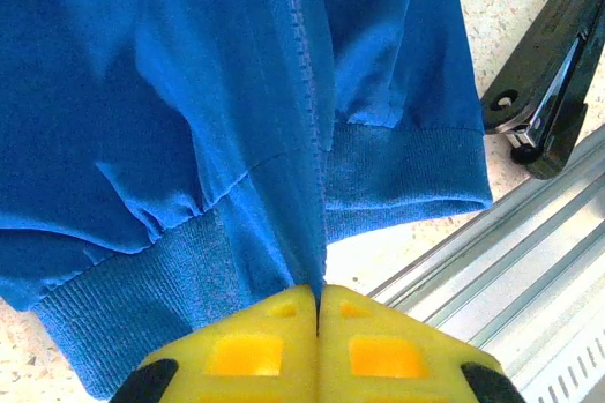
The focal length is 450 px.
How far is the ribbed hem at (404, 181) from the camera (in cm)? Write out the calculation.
True size ~ 5.1 cm
Edges: (397, 129), (410, 220)
Size in pixels = sqrt((410 - 397)**2 + (220 - 129)**2) = 92 px
Distance from the camera = focal length * true size / size in pixels = 450 * 5.1 / 92 = 24.9 cm
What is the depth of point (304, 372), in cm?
6.2
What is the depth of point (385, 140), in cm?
23.7
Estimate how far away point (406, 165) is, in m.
0.24
